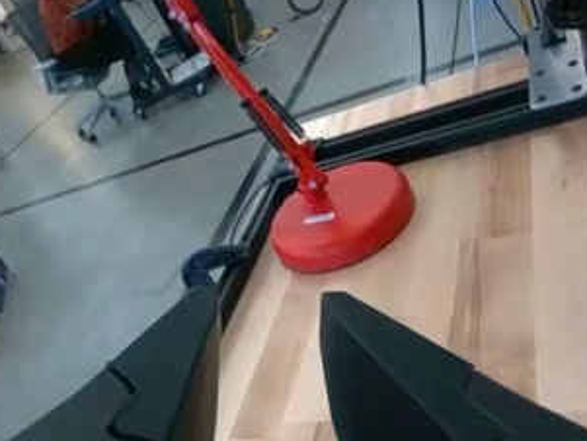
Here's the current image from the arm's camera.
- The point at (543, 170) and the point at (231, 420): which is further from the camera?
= point at (543, 170)
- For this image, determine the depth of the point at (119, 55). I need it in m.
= 4.22
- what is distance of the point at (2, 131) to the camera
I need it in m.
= 5.54
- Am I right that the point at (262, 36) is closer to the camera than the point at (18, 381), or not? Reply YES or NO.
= NO.
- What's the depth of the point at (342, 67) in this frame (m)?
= 3.44
